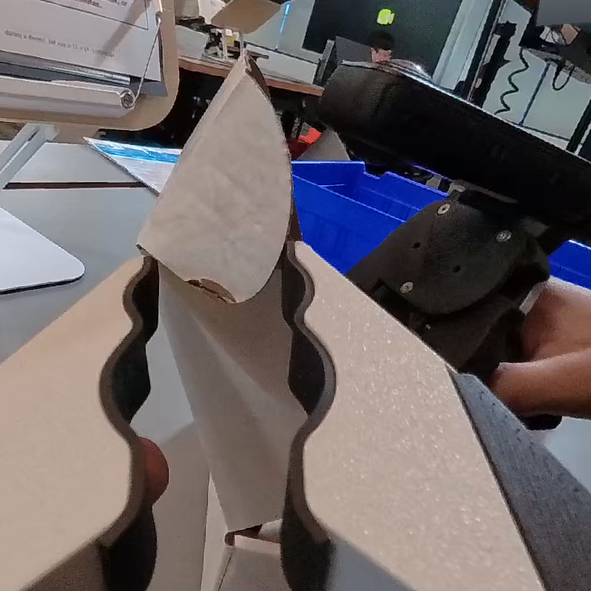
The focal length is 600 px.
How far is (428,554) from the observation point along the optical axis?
70mm

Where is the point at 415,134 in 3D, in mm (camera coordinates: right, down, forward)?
(38, -53, 210)

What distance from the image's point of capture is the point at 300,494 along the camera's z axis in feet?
0.24

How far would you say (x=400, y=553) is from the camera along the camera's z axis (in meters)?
0.07

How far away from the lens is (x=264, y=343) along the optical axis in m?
0.15

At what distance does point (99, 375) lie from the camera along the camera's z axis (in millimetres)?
91

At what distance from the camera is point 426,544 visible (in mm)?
71

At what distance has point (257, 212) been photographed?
131mm

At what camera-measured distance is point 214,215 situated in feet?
0.43

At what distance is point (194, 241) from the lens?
0.441 feet
